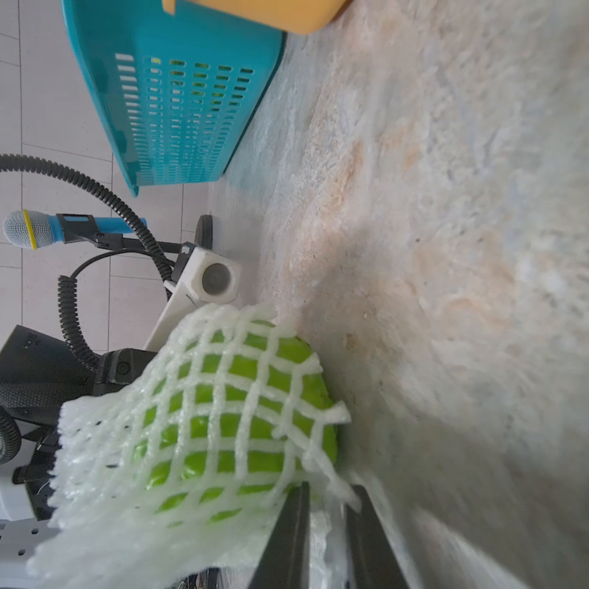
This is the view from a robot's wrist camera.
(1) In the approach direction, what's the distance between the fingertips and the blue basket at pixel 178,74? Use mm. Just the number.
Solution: 174
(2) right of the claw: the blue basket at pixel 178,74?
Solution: No.
